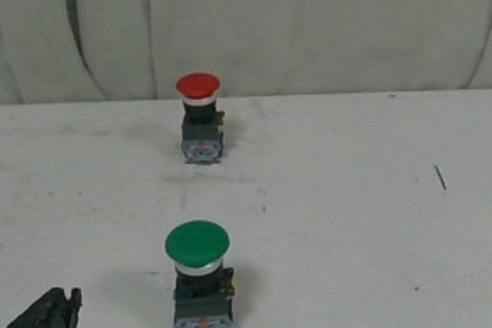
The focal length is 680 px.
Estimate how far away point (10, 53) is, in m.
0.666
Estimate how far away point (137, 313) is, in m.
0.453
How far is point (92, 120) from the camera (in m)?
0.679
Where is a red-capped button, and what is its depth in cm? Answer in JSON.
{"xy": [196, 85], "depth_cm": 58.3}
